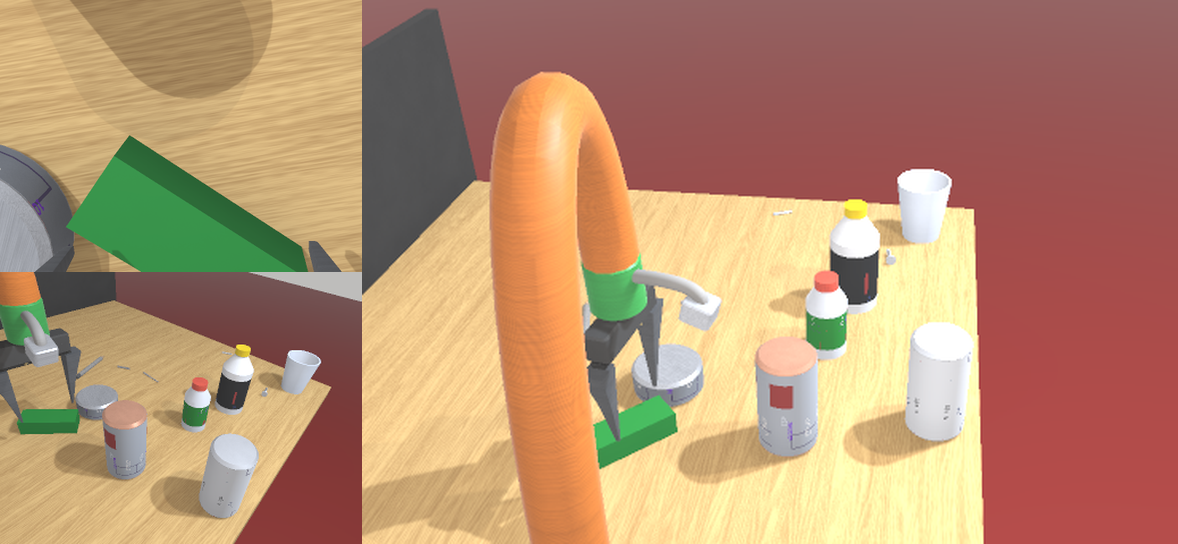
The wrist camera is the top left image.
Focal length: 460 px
(1) How far is the point at column 280, row 200 from where the picture was taken (millimetres)?
Solution: 221 mm
(2) Give the 3D distance separating the block at pixel column 191, row 239 and the point at column 199, row 137. Answer in millimetres.
Solution: 46 mm
(3) Distance of the block at pixel column 191, row 239 from the lens (millimetres)?
Solution: 200 mm
